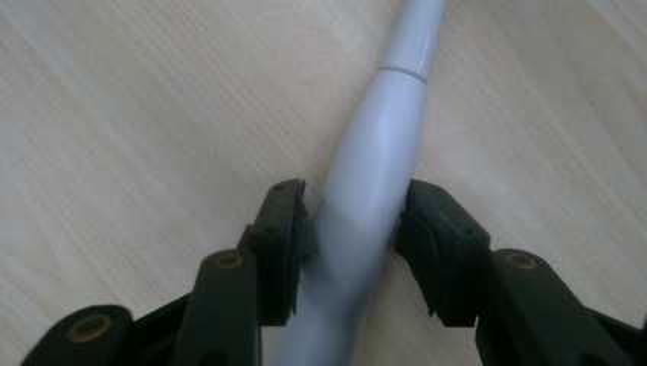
proximity winner pixel (267, 237) vs pixel (63, 203):
pixel (267, 237)
pixel (64, 31) distance from pixel (310, 124) (metres):
0.092
Euclidean pixel (164, 183)–pixel (443, 151) (metres):
0.099
pixel (63, 203) to pixel (267, 237) dist (metres):
0.095
depth reading for pixel (64, 31) (metres):
0.115
pixel (116, 179) distance from viewpoint (metres):
0.117
pixel (164, 183) camera depth (metres):
0.117
